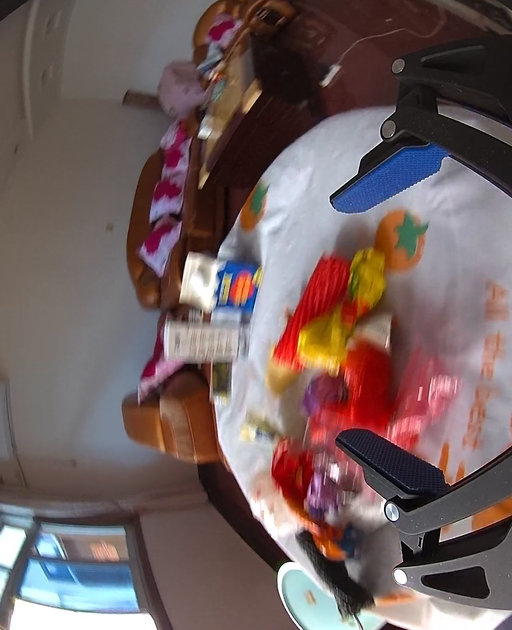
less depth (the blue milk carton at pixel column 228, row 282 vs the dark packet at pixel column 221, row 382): the blue milk carton
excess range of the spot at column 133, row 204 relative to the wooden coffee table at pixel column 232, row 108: 148 centimeters
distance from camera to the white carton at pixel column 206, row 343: 40 centimeters
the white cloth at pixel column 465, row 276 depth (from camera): 13 centimeters
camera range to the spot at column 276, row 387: 32 centimeters
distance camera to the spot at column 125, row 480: 210 centimeters
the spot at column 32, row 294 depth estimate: 209 centimeters
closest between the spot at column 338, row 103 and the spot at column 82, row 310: the spot at column 338, row 103
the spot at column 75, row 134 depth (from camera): 246 centimeters
